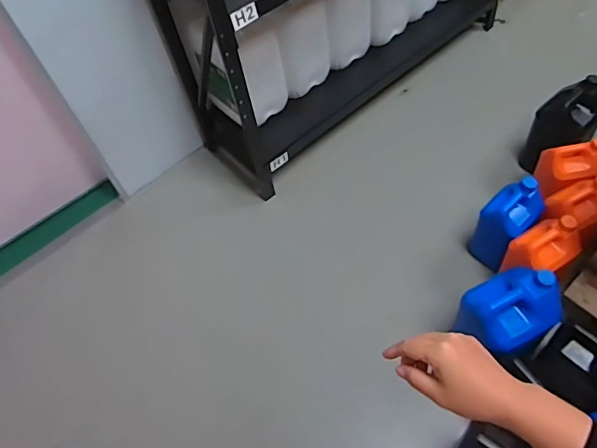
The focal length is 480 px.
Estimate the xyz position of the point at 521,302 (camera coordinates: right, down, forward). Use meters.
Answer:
(0.565, 0.190, 1.220)

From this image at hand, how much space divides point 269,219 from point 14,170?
101.2 cm

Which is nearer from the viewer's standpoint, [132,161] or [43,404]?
[43,404]

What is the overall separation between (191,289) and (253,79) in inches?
31.82

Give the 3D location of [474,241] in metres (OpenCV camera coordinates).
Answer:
(0.595, 0.051, 1.608)

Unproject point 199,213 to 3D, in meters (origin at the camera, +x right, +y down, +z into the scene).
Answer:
(-0.390, -0.053, 1.947)

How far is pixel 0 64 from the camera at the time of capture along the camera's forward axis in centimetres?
174.2

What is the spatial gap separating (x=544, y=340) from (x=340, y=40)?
1291mm

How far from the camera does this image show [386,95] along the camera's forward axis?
86.53 inches

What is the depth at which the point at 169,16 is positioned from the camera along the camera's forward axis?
5.219 ft

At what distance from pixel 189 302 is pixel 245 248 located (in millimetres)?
280

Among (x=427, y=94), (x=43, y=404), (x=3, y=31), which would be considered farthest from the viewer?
(x=427, y=94)

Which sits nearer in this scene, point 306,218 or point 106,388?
point 106,388

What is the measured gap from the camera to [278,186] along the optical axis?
6.409 feet

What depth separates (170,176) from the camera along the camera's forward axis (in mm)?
2058

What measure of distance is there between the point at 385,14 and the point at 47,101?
138.1cm

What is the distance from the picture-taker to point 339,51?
74.90 inches

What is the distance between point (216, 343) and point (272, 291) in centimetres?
26.8

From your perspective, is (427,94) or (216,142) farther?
(427,94)

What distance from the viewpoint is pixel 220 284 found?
6.078 ft

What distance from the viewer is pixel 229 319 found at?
1830 mm

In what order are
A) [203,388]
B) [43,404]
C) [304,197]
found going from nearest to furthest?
[43,404]
[203,388]
[304,197]

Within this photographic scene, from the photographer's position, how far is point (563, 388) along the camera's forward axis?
120.2cm
